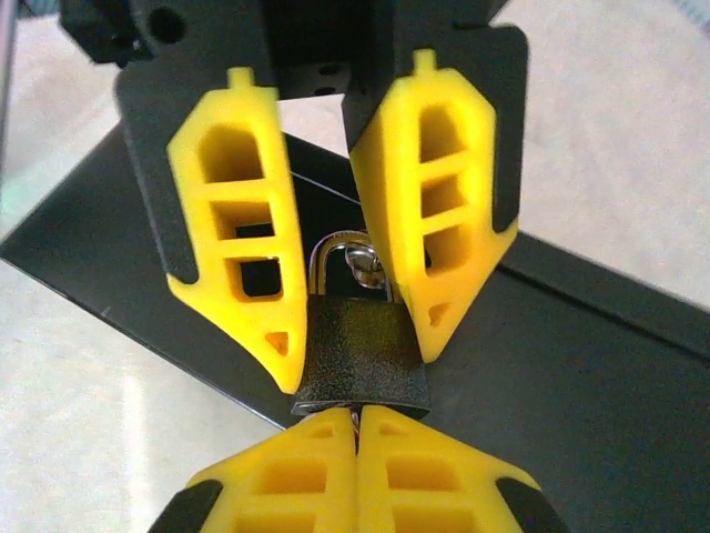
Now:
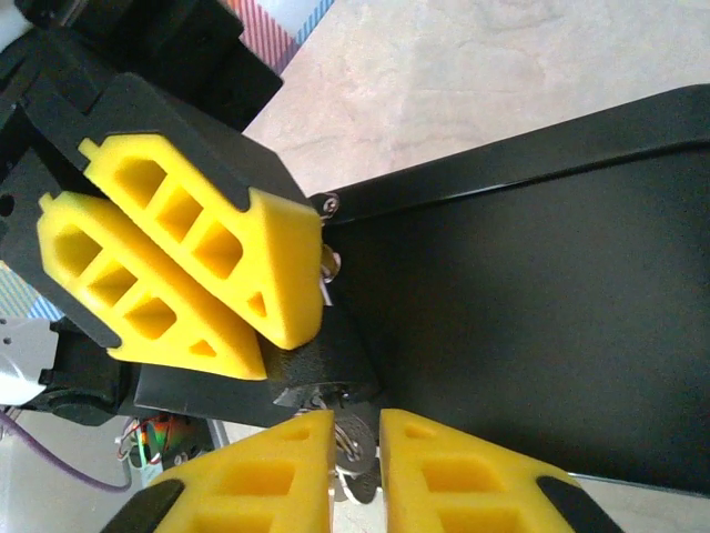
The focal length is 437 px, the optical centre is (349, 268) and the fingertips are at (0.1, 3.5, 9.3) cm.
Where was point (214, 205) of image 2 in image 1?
[477, 210]
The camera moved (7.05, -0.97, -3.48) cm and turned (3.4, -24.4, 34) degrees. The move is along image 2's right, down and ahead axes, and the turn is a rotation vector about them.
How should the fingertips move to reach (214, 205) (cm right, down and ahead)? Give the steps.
In image 1: (477, 210)
Lens distortion: small
With the camera's turn undone = (477, 210) rotated by (-3.4, 24.4, -34) degrees = (642, 89)
Shift in x = 642 - 214 = 428 px
Pixels from centre = 642 - 349 = 293 px
Depth = (focal length × move right - pixels from centre × move ahead) / shift = (437 × 7.05 - 293 × (-3.48)) / 428 = (3080.85 - (-1019.64)) / 428 = 4100.49 / 428 = 9.6 cm
Right of the camera = (x - centre x) × depth / focal length = (214 - 349) × 9.6 / 437 = -3.0 cm
Down from the camera = (y - centre y) × depth / focal length = (205 - 268) × 9.6 / 437 = -1.4 cm
Offset = (right, down, depth) - fingertips = (-3.0, -1.4, 9.6) - (0.1, 3.5, 9.3) = (-3.1, -4.9, 0.3) cm
Between the fingers? no
